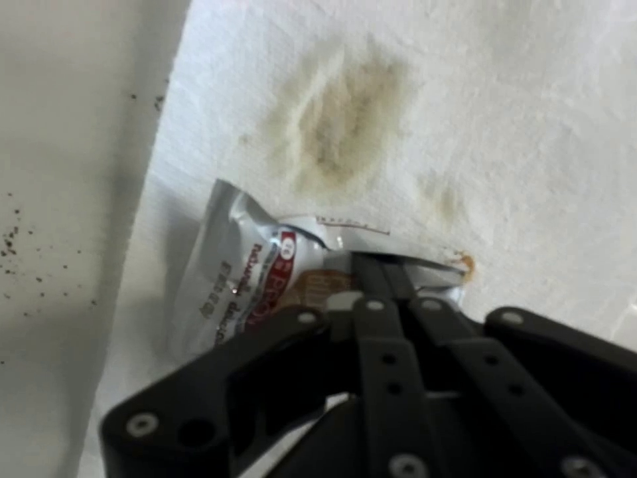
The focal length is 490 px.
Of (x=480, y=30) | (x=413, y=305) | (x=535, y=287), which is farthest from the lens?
(x=535, y=287)

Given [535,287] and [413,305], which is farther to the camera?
[535,287]

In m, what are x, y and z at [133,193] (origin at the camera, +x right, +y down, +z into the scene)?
(-0.060, -0.015, 0.154)

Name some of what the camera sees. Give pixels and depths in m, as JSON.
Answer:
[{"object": "crumpled silver wrapper", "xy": [267, 279], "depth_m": 0.159}, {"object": "brownish stain", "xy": [348, 125], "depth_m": 0.157}, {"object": "paper sheet", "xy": [520, 166], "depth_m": 0.171}]

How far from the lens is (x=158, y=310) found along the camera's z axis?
163mm

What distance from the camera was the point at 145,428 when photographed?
84 millimetres

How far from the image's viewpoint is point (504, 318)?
0.411ft

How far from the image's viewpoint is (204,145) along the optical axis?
15.3 centimetres

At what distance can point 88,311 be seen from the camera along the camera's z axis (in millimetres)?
161

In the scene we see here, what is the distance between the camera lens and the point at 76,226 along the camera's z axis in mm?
154

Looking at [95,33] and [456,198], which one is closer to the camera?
[95,33]

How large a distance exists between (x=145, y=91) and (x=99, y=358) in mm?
92

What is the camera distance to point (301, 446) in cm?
8.4

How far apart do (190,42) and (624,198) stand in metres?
0.157

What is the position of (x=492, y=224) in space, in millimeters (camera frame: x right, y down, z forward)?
(60, -5, 174)

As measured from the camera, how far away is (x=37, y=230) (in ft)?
0.499

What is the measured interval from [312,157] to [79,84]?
0.245ft
